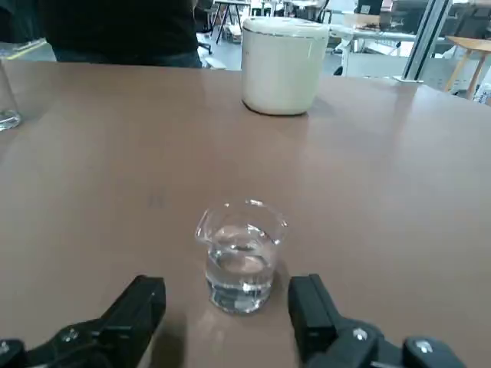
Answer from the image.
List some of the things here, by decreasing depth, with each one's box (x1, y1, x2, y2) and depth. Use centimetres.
- white desk: [330, 25, 478, 90], 269.5 cm
- cardboard box: [344, 14, 380, 28], 258.1 cm
- wooden stool: [445, 36, 491, 100], 219.6 cm
- white cylindrical container: [242, 17, 328, 115], 44.0 cm
- clear drinking glass: [0, 61, 21, 131], 37.7 cm

